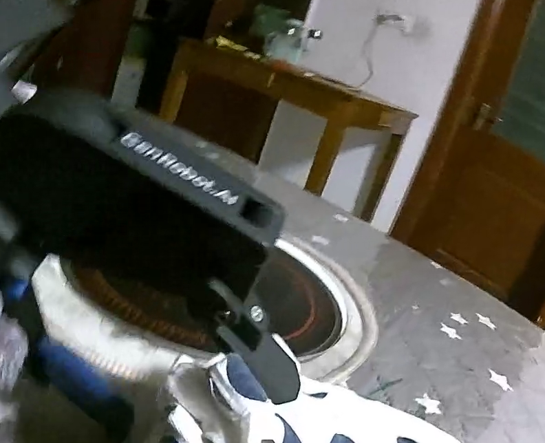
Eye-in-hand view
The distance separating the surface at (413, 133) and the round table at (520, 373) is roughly 6.4 feet.
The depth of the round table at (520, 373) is 1.5 feet.
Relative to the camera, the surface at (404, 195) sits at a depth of 7.6 feet.
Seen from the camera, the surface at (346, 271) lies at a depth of 1.7 feet.
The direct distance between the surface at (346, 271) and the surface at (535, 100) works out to 6.9 feet.
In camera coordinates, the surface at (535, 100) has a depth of 7.1 feet.
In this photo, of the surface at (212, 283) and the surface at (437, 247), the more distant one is the surface at (437, 247).
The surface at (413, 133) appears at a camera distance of 7.4 feet.
